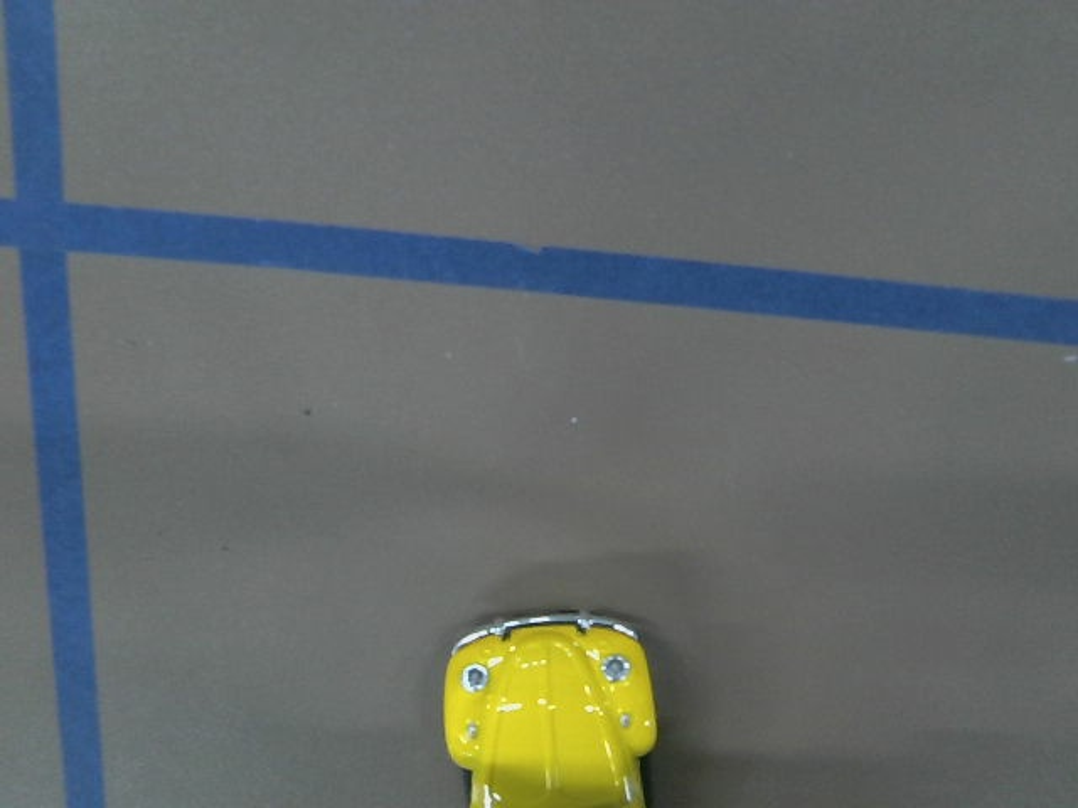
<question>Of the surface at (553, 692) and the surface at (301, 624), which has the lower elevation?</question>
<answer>the surface at (301, 624)</answer>
